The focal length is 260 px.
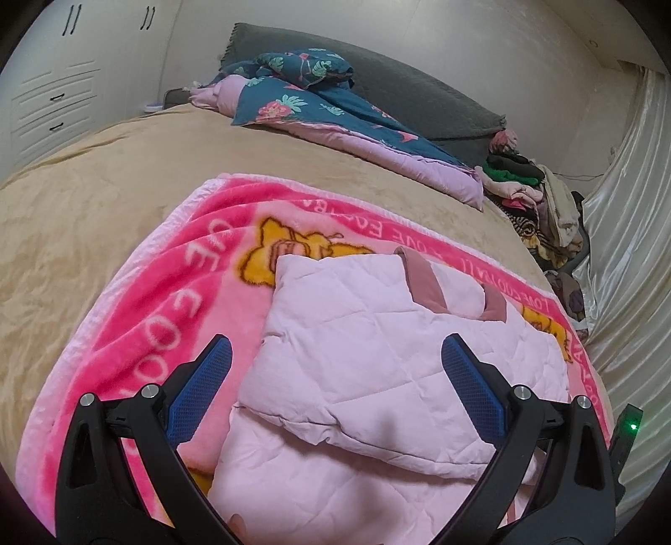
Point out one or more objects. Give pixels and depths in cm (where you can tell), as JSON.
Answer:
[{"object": "pink cartoon blanket", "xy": [168, 294], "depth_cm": 24.8}, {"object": "pale curtain", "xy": [629, 252]}, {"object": "floral quilt", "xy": [319, 105], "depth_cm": 96.9}, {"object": "pink quilted jacket", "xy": [378, 356], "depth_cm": 21.3}, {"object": "beige bedspread", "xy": [84, 210]}]

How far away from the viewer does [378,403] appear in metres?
0.182

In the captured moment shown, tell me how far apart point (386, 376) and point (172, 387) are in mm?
174

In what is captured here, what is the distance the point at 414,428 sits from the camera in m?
0.170

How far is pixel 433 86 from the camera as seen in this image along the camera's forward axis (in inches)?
57.49

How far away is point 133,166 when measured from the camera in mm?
460

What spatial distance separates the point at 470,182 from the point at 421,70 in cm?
117.5

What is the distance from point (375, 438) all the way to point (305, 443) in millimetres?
55

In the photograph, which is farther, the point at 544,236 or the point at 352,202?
the point at 544,236

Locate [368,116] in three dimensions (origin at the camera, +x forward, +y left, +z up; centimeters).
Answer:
(109.2, -16.0, 72.4)

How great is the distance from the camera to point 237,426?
168 mm

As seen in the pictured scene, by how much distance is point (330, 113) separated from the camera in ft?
3.190

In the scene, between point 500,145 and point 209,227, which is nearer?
point 209,227

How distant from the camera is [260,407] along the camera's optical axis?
0.566 ft

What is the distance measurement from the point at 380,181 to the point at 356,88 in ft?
3.583

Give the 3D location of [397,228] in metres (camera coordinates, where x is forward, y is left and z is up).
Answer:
(0.557, -0.137, 0.084)

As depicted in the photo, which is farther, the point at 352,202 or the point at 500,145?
the point at 500,145

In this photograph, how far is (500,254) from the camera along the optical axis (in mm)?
775
